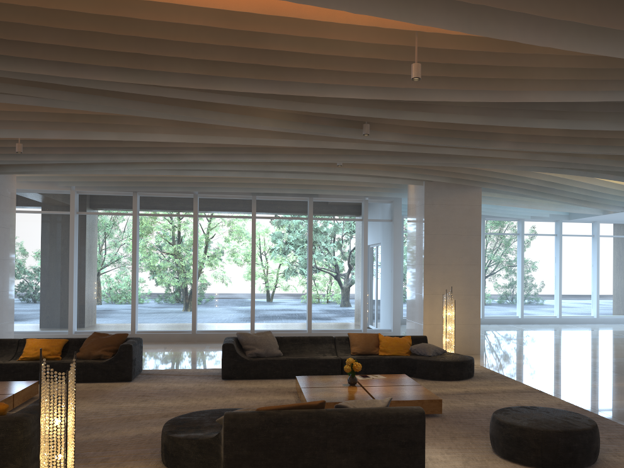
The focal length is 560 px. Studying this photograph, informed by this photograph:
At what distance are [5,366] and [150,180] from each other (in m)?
5.49

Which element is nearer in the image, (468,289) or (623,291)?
(468,289)

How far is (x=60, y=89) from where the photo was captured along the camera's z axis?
19.8 feet

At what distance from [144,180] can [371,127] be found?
22.8ft

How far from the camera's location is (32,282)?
43.0 feet

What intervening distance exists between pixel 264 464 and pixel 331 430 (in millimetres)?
595

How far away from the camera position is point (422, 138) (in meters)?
7.69

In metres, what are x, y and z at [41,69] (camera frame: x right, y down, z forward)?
(-2.46, -1.49, 5.28)

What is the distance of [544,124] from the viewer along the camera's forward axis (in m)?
6.78

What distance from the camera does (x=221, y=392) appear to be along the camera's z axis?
773 cm

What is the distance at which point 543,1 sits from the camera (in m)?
4.04

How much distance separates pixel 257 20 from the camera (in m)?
5.04

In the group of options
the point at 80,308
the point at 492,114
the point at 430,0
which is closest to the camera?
the point at 430,0

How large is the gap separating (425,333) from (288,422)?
7.42 meters

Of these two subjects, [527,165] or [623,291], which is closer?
[527,165]

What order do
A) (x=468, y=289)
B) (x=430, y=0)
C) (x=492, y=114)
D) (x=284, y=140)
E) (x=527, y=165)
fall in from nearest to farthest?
(x=430, y=0), (x=492, y=114), (x=284, y=140), (x=527, y=165), (x=468, y=289)

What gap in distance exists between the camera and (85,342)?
353 inches

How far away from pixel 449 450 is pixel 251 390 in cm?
341

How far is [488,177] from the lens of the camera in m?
11.5

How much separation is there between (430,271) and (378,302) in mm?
2824

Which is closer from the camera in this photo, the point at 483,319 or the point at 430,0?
the point at 430,0

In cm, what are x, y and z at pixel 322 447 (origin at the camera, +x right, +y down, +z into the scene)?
(9, 172, 443)

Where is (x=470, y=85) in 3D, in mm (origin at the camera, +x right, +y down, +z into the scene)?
(1602, -1497, 5686)
